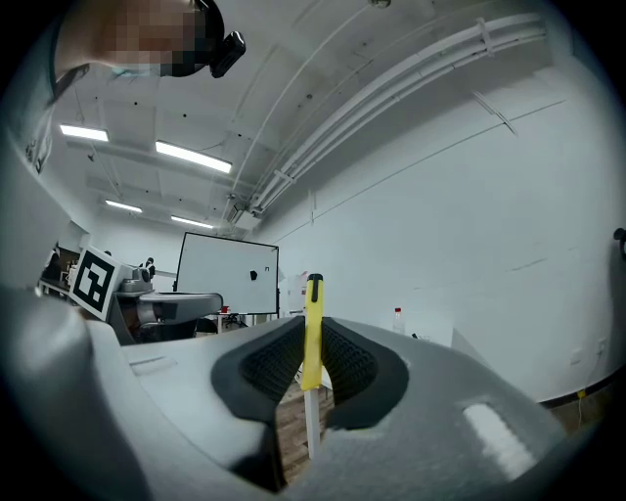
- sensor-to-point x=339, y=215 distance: 5.7 ft.
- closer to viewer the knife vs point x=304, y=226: The knife.
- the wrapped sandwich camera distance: No wrapped sandwich in this image.
